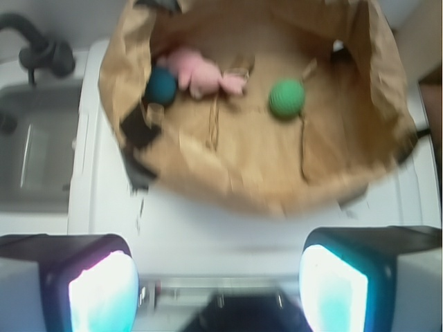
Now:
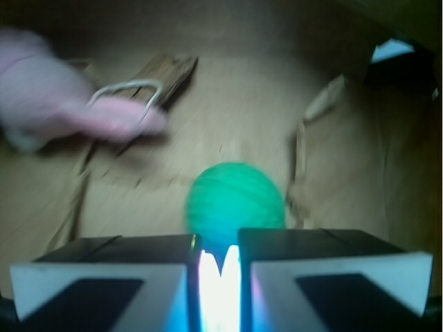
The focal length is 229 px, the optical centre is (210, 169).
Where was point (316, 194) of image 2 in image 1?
[310, 109]
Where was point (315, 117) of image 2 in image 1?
[307, 78]
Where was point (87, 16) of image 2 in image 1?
[207, 42]
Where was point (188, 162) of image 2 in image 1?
[255, 101]
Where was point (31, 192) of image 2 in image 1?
[195, 116]
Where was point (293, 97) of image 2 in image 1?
[297, 70]
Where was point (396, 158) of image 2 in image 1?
[344, 92]
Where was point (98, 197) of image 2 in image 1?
[222, 116]
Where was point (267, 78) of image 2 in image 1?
[286, 63]
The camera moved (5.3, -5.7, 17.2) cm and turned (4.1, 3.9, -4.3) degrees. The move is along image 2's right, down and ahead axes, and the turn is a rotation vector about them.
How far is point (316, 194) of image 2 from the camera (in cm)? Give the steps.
In image 1: (310, 109)
Lens distortion: small
With the camera's turn undone = (310, 109) rotated by (-4.1, -3.9, 4.3) degrees = (294, 134)
Disparity in y = 134 - 194 = -60 px
Pixels from centre = 134 - 169 = -35 px
Depth = (focal length * move down - pixels from centre * move ahead) / disparity = (229 * (-5.7) - (-35) * 17.2) / (-60) = (-1305.3 - (-602)) / (-60) = -703.3 / (-60) = 11.7 cm
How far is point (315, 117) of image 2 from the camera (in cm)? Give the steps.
In image 1: (307, 78)
Lens distortion: small
With the camera's turn undone = (307, 78) rotated by (-4.1, -3.9, 4.3) degrees = (293, 105)
Disparity in x = 293 - 315 = -22 px
Pixels from centre = 293 - 210 = 83 px
Depth = (focal length * move right - pixels from centre * move ahead) / disparity = (229 * 5.3 - 83 * 17.2) / (-22) = (1213.7 - 1427.6) / (-22) = -213.9 / (-22) = 9.7 cm
